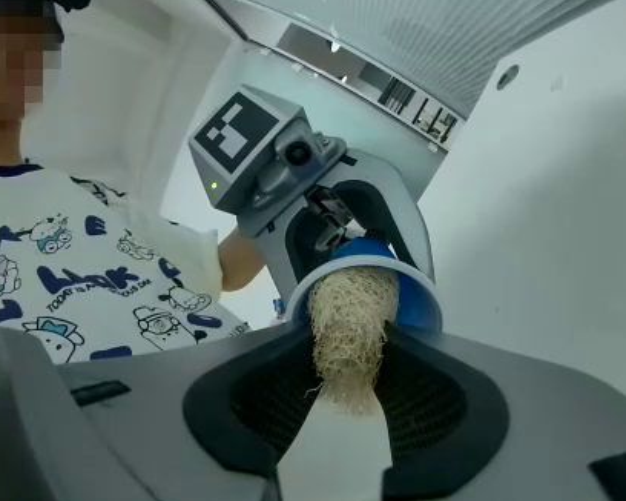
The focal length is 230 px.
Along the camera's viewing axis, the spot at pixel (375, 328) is 10 centimeters out.
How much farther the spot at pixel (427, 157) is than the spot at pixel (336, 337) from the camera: 150 centimeters.
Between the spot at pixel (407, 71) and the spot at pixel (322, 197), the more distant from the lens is the spot at pixel (407, 71).
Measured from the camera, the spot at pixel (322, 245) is 19 centimeters away.
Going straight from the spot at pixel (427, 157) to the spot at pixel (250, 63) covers 169 centimeters.
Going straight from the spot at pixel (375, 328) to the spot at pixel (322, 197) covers 11 centimeters.
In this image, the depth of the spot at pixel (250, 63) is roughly 154 centimeters.
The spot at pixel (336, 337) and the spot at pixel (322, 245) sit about 10 centimeters from each other.
